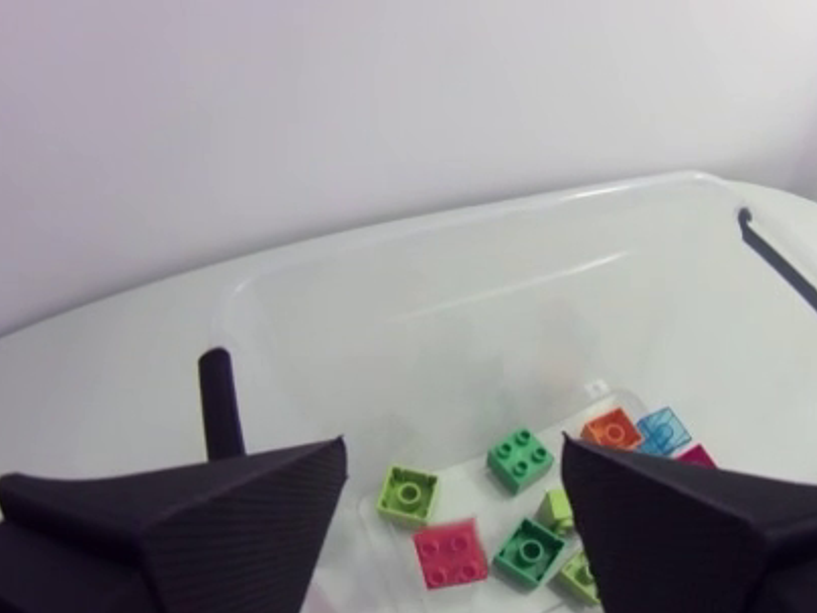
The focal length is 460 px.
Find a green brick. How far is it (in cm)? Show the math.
Position in the image: (520, 460)
Edges: (496, 477), (542, 444)
Size in pixels = sqrt((542 - 496)^2 + (477 - 444)^2) = 57 px
True size: about 3.6 cm
Distance from the camera = focal length * true size / size in pixels = 460 * 3.6 / 57 = 29.1 cm
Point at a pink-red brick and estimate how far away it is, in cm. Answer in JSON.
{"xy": [449, 551], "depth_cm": 23.9}
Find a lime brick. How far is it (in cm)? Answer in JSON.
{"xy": [411, 488], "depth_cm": 26.7}
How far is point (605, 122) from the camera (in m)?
0.500
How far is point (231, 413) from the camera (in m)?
0.120
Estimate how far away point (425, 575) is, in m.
0.234
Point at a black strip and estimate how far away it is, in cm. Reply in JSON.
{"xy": [807, 292], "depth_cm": 19.5}
